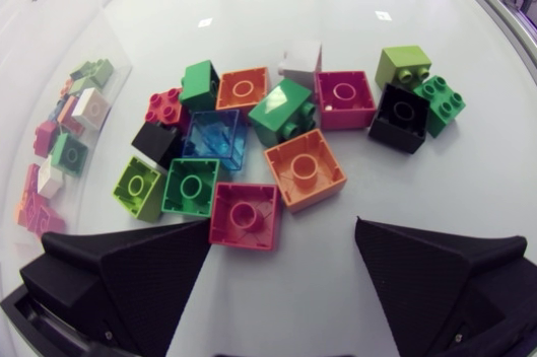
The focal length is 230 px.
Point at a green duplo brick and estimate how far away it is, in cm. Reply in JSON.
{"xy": [280, 117], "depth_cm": 11.4}
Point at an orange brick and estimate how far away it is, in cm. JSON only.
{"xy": [317, 170], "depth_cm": 11.3}
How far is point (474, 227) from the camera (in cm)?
10.7
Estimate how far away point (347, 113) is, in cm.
12.3
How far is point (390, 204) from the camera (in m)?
0.121
